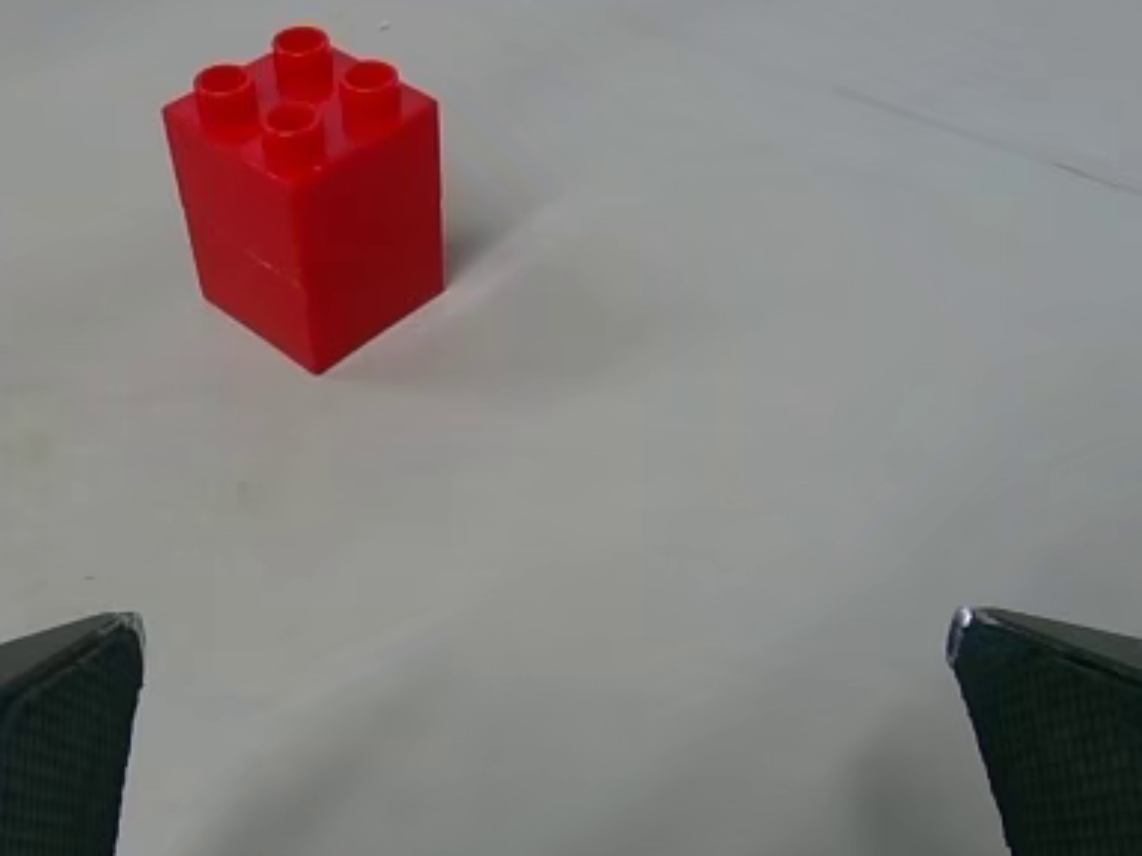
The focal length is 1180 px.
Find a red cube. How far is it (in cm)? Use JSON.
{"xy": [304, 150], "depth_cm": 16.4}
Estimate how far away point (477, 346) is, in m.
0.183
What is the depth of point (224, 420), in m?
0.176
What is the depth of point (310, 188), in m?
0.164
